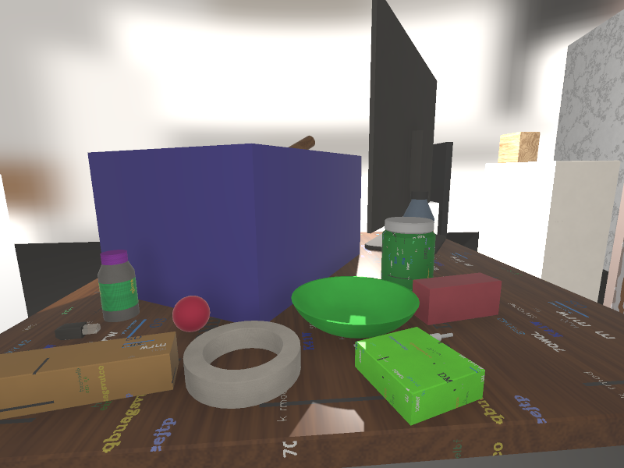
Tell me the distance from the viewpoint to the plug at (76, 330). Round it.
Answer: 38 centimeters.
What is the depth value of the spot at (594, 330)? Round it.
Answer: 39 centimeters.
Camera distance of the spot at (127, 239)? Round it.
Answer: 48 centimeters.
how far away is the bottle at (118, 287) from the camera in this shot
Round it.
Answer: 42 centimeters.
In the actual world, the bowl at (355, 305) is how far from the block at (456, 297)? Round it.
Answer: 13 centimeters.
